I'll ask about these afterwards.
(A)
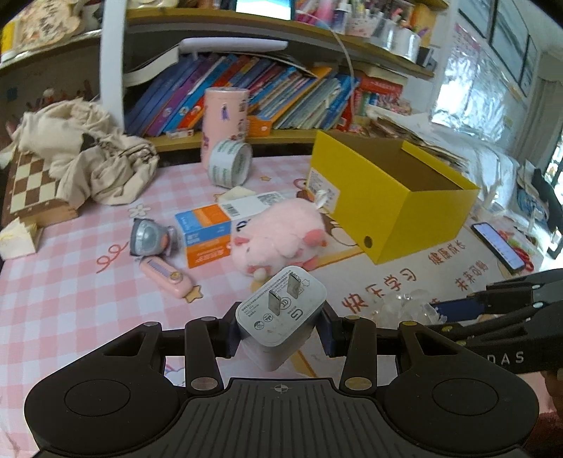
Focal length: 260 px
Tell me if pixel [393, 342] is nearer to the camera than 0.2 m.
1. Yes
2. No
1
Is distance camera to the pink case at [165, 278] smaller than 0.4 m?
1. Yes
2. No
1
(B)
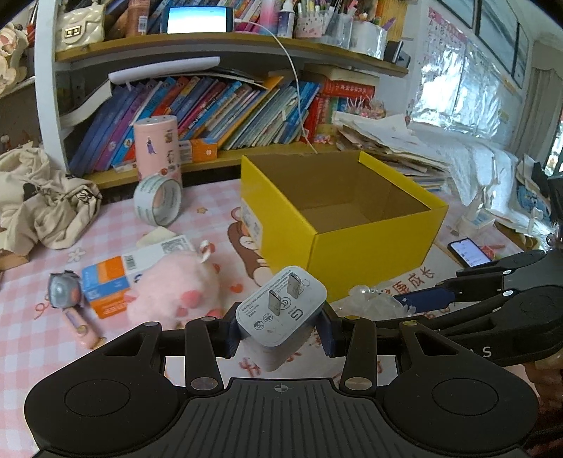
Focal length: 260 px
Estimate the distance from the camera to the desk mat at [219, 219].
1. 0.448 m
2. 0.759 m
1
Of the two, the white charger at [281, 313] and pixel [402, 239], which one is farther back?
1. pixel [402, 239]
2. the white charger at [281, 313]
1
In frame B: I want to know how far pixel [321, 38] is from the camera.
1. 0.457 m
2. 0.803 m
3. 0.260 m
1
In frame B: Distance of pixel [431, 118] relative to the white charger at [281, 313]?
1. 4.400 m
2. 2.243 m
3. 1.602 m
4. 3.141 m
3
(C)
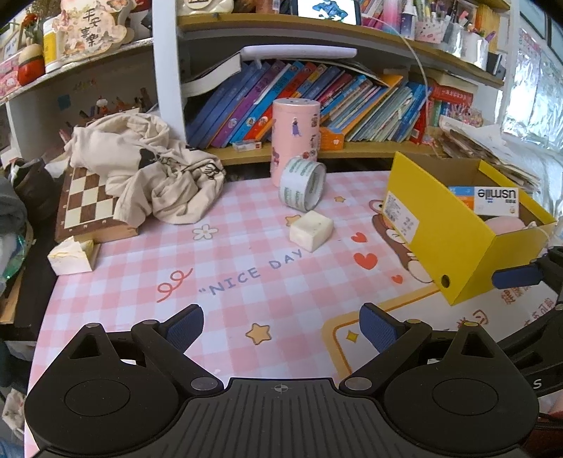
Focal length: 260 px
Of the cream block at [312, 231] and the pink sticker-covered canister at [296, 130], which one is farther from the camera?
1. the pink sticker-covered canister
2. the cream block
1
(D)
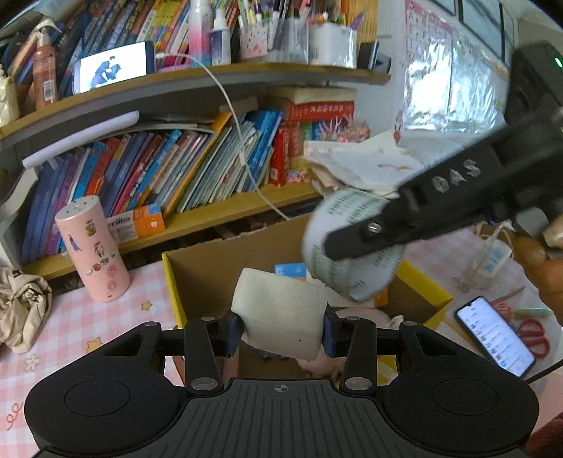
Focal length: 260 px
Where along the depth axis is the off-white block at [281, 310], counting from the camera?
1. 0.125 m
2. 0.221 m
1
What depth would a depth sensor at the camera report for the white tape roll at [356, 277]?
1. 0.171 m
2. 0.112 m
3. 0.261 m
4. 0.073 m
1
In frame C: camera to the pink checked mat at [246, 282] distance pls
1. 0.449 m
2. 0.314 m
2
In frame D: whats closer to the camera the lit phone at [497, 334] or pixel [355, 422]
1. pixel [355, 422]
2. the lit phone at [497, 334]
1
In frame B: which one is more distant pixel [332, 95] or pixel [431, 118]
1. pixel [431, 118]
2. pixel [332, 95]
1
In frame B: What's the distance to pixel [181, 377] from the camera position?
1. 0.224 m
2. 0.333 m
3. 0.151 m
1
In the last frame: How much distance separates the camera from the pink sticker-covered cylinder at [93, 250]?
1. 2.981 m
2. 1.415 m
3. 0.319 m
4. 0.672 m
3
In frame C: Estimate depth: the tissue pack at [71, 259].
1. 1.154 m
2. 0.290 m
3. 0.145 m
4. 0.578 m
2
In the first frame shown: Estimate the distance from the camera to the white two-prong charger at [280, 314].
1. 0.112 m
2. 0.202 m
1
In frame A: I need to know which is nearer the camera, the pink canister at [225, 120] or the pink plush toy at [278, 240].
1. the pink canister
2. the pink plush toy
2
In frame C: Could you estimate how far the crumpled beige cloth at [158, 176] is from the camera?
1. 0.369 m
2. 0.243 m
1
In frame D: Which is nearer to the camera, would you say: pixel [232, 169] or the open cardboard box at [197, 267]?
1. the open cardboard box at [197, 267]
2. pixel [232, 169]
1
